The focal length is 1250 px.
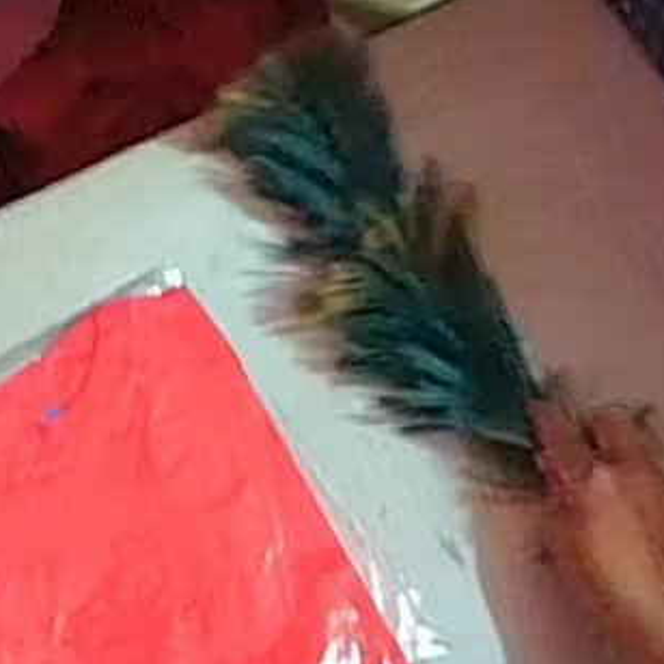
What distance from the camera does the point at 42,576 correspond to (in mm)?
633

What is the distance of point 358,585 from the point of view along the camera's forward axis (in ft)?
2.128

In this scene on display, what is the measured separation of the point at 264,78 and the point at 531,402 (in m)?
0.236

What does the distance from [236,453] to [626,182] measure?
0.307m

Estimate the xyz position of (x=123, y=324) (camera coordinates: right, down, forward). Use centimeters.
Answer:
(-11.6, -0.4, 69.0)

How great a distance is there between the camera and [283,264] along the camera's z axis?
2.390ft

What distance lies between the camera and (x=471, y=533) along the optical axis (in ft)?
2.227

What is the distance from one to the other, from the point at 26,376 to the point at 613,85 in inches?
15.95

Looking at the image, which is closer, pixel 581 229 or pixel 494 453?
pixel 494 453

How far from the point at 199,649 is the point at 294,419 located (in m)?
0.133

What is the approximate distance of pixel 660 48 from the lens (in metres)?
0.771

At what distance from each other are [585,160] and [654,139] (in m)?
0.042

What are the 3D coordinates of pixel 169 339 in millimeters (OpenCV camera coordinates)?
(-90, 4, 690)

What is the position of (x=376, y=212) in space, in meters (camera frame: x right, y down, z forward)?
(0.023, -0.064, 0.675)

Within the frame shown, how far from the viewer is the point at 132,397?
674 millimetres

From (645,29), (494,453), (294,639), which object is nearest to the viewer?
(294,639)

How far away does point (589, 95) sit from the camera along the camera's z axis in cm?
80.3

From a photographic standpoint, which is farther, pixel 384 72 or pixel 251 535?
pixel 384 72

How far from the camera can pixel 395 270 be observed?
673 mm

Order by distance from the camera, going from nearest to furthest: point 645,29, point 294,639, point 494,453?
point 294,639 → point 494,453 → point 645,29

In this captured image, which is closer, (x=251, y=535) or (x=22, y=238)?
(x=251, y=535)

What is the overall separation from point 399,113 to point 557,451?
0.273 m

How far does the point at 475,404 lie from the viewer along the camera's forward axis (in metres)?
0.684
